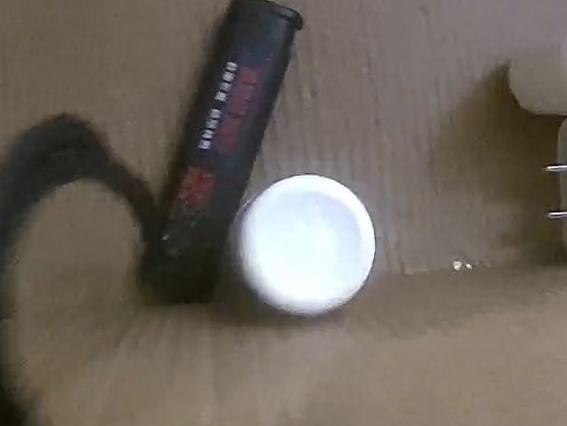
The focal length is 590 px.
What depth would a depth sensor at the camera report for the white cylindrical capped container located at <304, 241>? A rough figure will do.
Answer: ~94 mm.
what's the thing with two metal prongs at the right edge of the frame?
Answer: a plug
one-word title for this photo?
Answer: Tabletop
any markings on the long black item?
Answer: Yes, it has red and white printing running along its length.
Verify: width of the white cylindrical capped container located at <304, 241> > 13 mm?
Answer: Yes.
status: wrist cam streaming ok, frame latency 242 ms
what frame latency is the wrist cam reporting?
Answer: It's reporting a frame latency of 242 ms.
